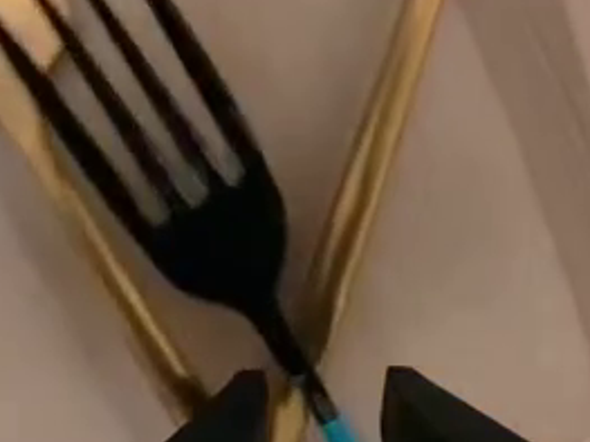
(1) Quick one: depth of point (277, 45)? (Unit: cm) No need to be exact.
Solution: 11 cm, roughly.
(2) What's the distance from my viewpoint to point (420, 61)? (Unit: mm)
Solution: It's about 113 mm away.
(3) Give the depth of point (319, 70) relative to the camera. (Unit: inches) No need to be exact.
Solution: Around 4 in.
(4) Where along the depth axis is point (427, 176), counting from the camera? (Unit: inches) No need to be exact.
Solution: Approximately 5 in.
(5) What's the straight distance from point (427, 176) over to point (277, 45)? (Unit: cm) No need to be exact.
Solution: Best guess: 3 cm.
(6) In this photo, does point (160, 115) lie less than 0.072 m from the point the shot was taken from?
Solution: nope
